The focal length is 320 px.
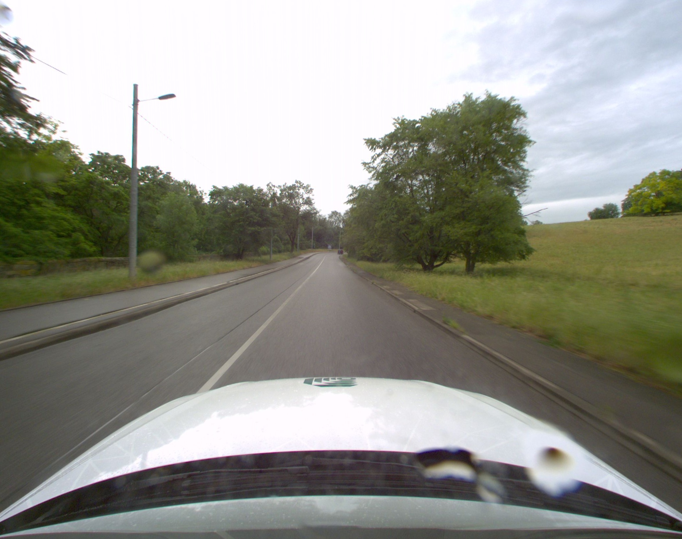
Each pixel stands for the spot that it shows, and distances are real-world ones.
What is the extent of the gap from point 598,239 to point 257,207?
6516 cm

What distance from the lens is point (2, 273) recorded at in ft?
40.1

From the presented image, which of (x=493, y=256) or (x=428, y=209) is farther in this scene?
(x=428, y=209)

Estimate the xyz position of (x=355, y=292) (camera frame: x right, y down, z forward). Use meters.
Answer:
(0.60, 0.97, 13.68)

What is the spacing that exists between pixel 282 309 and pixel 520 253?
55.1 ft

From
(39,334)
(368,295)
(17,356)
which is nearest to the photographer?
(17,356)

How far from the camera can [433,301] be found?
10474 millimetres

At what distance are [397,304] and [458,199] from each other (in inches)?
570

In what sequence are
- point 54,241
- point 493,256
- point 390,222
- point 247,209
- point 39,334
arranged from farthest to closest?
point 247,209, point 390,222, point 493,256, point 54,241, point 39,334

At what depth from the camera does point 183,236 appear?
2503cm

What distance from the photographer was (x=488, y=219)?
18.8 metres

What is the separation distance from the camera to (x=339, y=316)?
8331 mm

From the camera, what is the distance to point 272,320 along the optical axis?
7736 mm

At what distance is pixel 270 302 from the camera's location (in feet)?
35.4

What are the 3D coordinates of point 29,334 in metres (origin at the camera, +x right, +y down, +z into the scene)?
(-5.80, 1.20, 5.71)

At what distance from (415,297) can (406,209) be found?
14.4 metres

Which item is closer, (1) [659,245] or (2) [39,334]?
(2) [39,334]

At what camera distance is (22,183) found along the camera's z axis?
21.3 metres

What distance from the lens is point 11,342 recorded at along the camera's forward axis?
523 centimetres

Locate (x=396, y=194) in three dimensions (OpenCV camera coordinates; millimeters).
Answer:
(4183, -5687, 24370)

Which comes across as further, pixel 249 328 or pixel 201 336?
pixel 249 328

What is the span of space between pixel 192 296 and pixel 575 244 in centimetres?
7027

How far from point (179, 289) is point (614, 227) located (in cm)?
9390
